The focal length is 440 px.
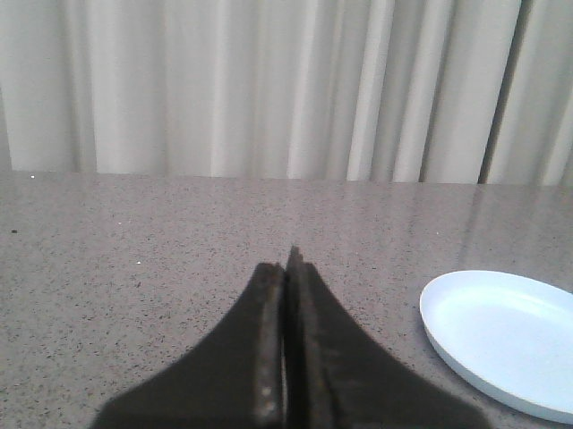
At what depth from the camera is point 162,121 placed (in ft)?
2.333

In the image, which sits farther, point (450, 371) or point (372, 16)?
point (372, 16)

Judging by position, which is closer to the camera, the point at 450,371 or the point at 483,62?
the point at 450,371

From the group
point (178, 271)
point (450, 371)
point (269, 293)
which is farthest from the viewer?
point (178, 271)

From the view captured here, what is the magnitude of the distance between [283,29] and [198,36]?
0.423 feet

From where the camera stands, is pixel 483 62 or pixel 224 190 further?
pixel 483 62

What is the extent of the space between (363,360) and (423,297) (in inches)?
14.52

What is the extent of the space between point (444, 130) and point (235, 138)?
36.7cm

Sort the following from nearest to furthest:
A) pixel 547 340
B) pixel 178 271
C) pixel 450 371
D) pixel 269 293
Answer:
1. pixel 269 293
2. pixel 450 371
3. pixel 547 340
4. pixel 178 271

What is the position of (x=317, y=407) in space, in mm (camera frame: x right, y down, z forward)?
(4, 31, 65)

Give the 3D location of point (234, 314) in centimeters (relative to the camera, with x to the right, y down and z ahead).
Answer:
(-1.0, 2.3, 8.6)

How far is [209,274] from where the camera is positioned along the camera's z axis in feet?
1.503

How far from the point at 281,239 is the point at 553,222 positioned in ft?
1.384

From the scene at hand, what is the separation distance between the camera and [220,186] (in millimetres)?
703

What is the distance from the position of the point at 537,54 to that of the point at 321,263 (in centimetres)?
54.4

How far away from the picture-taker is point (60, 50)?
2.141 ft

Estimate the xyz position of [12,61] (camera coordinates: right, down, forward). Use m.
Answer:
(-0.396, -0.192, 0.637)

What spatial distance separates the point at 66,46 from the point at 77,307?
0.432m

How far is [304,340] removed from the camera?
7.9cm

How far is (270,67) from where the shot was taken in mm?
692

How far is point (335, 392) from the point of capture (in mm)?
61

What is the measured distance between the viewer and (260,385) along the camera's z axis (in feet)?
0.200

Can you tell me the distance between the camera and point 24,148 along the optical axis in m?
0.686
